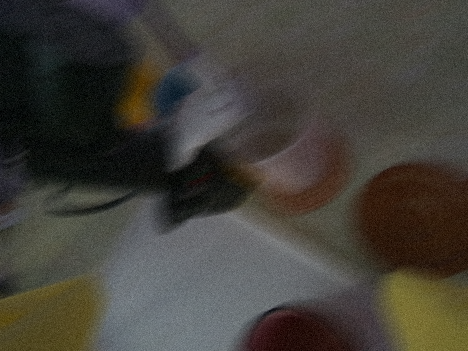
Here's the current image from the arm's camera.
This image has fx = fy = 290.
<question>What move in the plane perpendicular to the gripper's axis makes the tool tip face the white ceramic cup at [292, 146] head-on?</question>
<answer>right 4.2 centimeters and up 0.1 centimeters</answer>
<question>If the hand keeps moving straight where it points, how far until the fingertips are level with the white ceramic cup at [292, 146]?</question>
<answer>13.9 centimeters</answer>
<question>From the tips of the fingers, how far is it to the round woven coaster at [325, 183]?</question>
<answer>24.9 centimeters</answer>
